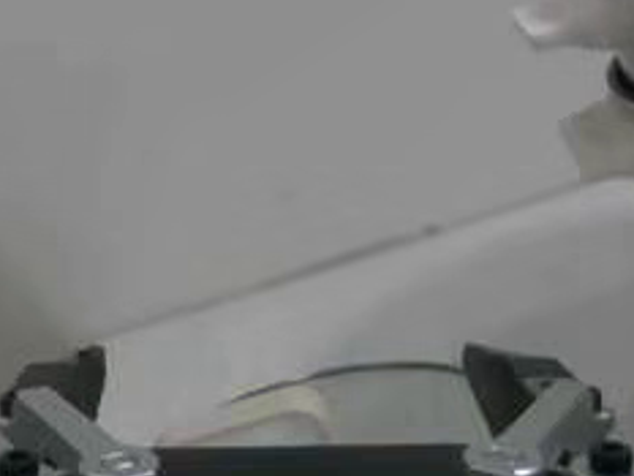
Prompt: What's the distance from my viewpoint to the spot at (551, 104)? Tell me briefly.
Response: Close to 712 millimeters.

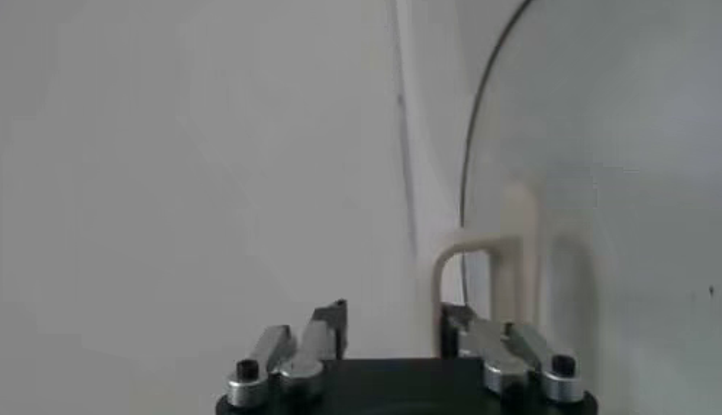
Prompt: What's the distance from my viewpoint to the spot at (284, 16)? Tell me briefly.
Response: Close to 485 millimeters.

